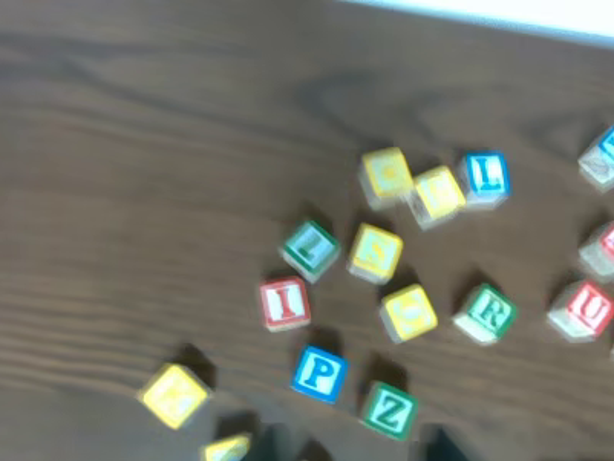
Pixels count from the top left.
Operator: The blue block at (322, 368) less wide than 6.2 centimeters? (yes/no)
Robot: yes
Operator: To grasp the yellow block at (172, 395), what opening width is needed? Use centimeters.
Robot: I'd estimate 3.5 centimeters.
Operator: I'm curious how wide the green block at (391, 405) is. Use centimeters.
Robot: Approximately 3.4 centimeters.
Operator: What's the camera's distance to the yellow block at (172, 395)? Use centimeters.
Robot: Close to 31.9 centimeters.
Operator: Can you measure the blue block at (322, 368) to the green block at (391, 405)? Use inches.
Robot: They're about 2.1 inches apart.
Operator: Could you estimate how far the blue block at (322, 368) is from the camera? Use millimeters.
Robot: Approximately 333 millimeters.
